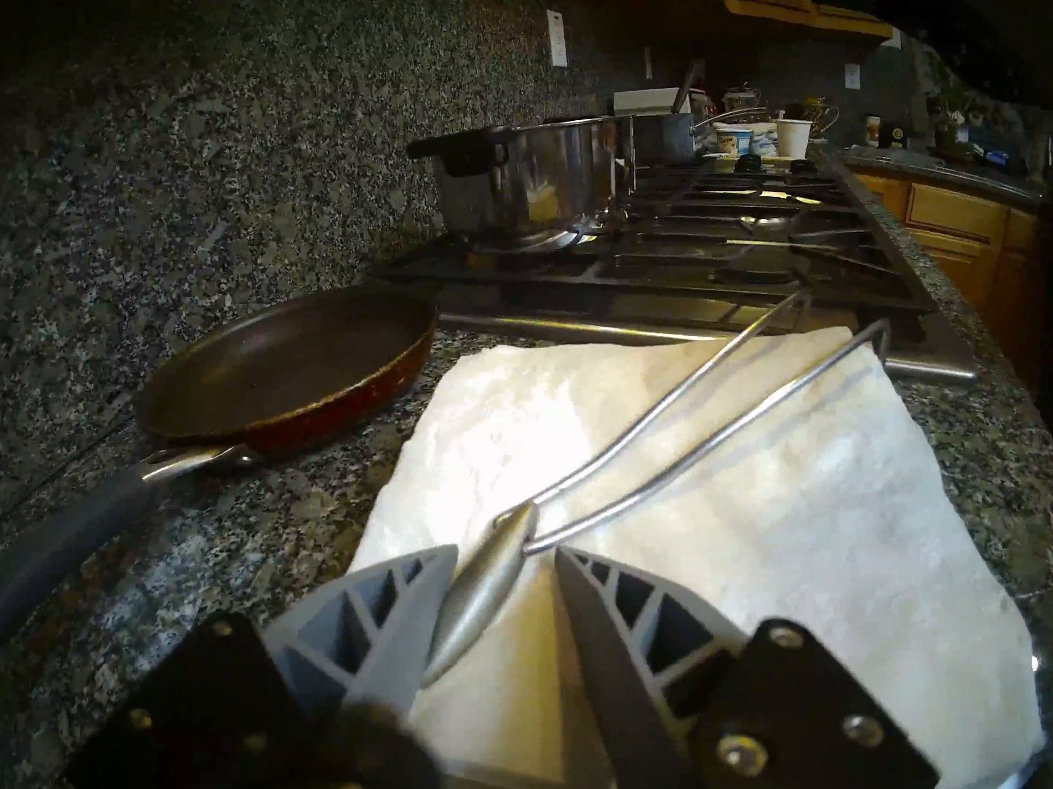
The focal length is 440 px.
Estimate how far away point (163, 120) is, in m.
0.288
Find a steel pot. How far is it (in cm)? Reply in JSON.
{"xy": [513, 184], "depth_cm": 35.2}
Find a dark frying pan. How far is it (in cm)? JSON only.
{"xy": [270, 385], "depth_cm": 30.6}
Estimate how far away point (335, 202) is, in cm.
46.1
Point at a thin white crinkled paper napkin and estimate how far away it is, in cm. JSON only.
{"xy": [818, 520], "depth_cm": 10.8}
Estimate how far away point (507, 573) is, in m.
0.114
